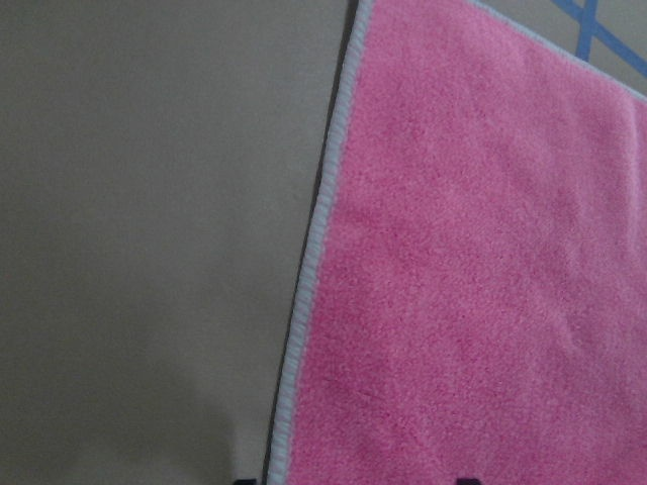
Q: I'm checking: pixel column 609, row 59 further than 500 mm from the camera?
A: nope
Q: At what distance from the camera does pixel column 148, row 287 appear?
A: It's roughly 156 mm from the lens.
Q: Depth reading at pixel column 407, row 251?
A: Depth: 196 mm.
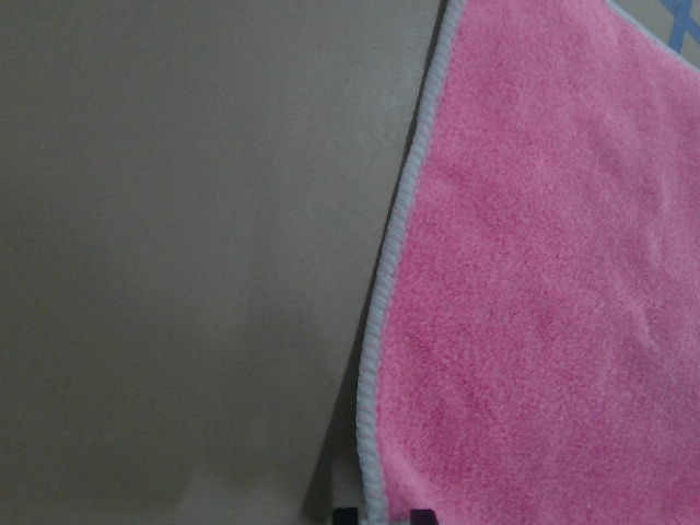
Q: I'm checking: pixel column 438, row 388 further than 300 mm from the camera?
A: nope
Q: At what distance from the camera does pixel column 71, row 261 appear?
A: It's roughly 140 mm from the lens.
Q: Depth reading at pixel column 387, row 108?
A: Depth: 188 mm.
